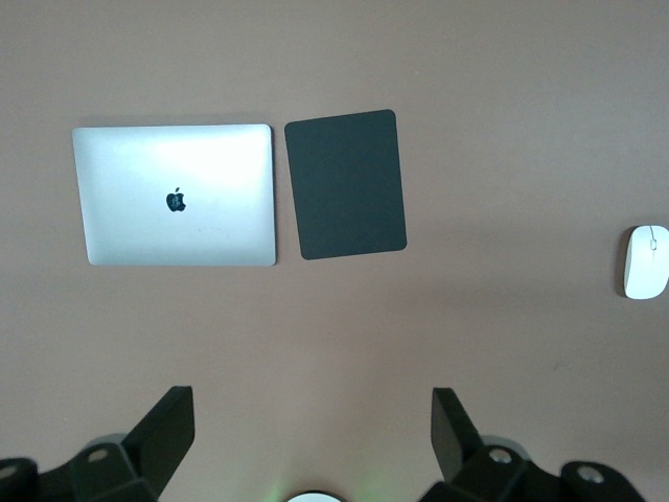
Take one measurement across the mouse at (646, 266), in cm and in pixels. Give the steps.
Physical size ≈ 11.0 cm
Edges: (646, 226), (646, 298)
Apparent size = 298 − 226 = 72 px
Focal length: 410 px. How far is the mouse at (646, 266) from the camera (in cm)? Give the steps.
Depth = focal length × physical size ÷ apparent size = 410 × 11.0 ÷ 72 = 62.6 cm
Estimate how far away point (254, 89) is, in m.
0.59
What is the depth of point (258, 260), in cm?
63.4
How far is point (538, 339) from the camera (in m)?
0.64
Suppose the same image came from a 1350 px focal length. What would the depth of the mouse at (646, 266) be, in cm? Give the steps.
Depth = focal length × physical size ÷ apparent size = 1350 × 11.0 ÷ 72 = 206.2 cm
